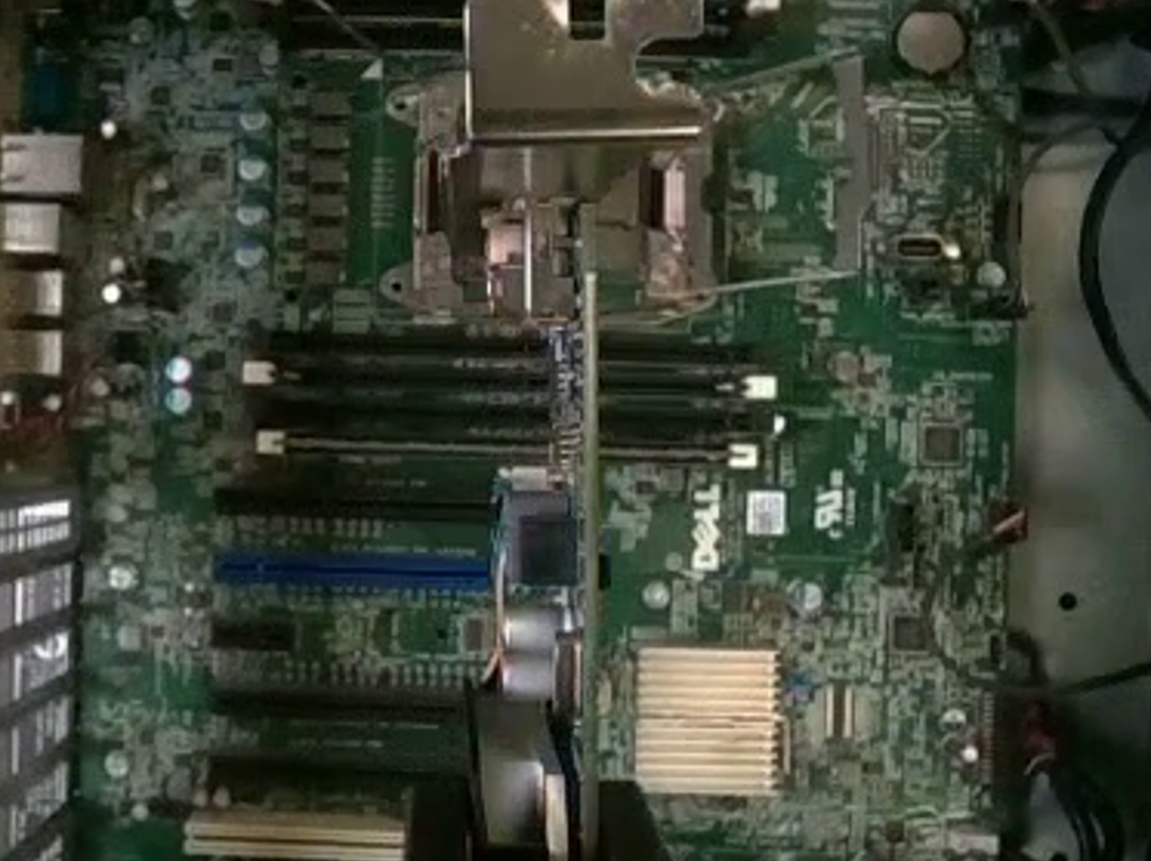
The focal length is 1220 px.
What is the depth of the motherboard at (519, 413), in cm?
37.1
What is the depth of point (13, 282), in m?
0.358
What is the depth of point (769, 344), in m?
0.367
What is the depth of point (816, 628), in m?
0.367
